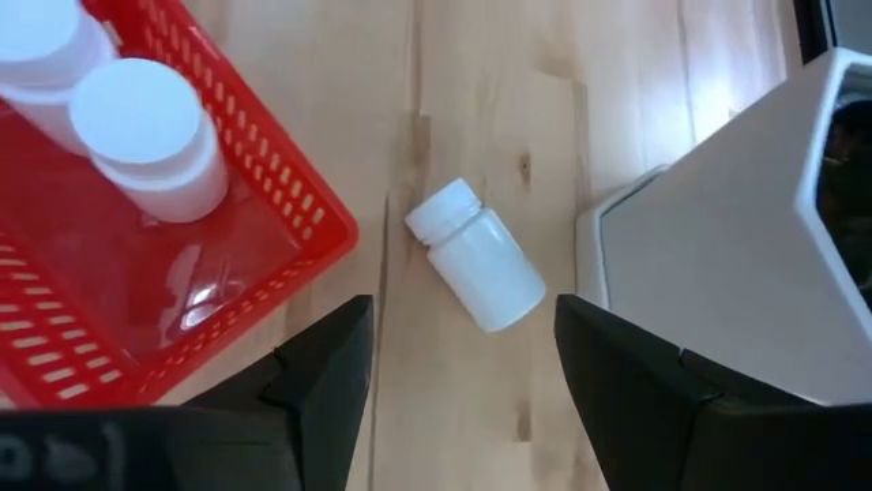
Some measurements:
Input: Tell me if the white bottle located at (480, 261) is wider than 2.4 centimeters. (Y/N)
Output: Y
Input: Distance of the white bottle located at (480, 261) relative to the red basket located at (134, 292) (cm)? Use a full sentence.
Output: The actual distance between the red basket located at (134, 292) and the white bottle located at (480, 261) is close to 15.1 centimeters.
Input: How long is the white bottle located at (480, 261) (cm)? Use a full sentence.
Output: Taking its longest dimension, the white bottle located at (480, 261) measures about 6.9 centimeters.
